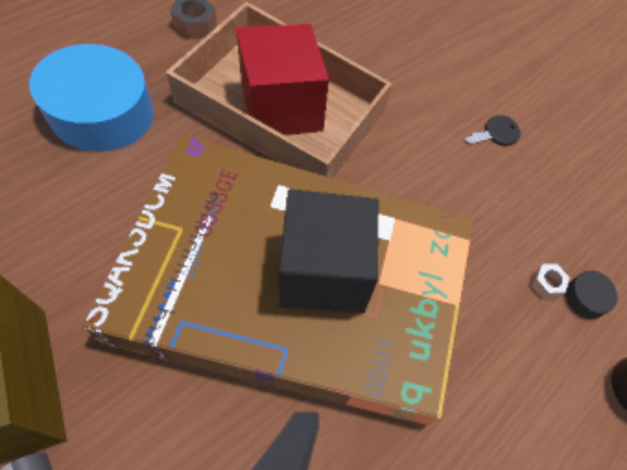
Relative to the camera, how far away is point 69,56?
335mm

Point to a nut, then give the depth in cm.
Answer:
(556,277), 30.2 cm

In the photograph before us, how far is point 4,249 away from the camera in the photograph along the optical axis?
30.0cm

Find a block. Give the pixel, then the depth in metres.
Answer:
(329, 251), 0.230 metres

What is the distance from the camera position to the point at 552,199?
13.27 inches

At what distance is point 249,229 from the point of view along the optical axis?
0.28m

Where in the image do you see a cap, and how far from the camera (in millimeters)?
[591, 295], 288 millimeters

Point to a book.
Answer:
[233,312]

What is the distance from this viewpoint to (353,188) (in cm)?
30.1
